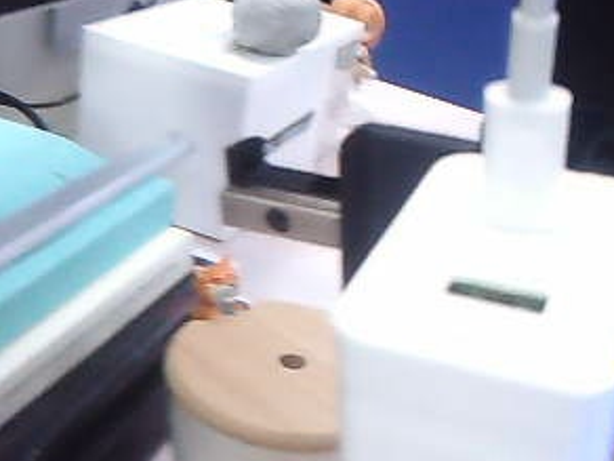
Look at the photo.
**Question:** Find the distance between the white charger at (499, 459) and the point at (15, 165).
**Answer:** approximately 44.4 cm

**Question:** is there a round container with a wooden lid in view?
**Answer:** yes, there is

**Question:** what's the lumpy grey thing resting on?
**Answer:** It's on top of the white box at the back.

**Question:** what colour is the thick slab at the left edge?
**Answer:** turquoise

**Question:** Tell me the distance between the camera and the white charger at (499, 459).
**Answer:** approximately 10.1 cm

